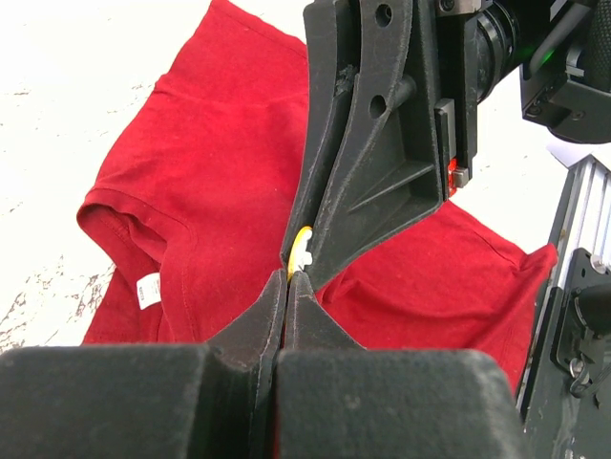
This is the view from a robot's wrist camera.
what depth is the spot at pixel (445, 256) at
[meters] 0.443 meters.
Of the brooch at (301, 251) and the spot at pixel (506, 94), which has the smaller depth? The brooch at (301, 251).
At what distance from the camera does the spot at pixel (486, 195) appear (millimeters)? 519 millimeters.
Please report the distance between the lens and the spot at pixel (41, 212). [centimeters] 29.9 centimeters.
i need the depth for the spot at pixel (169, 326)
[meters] 0.301 meters.
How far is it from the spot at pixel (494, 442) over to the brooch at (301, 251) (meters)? 0.135 meters.
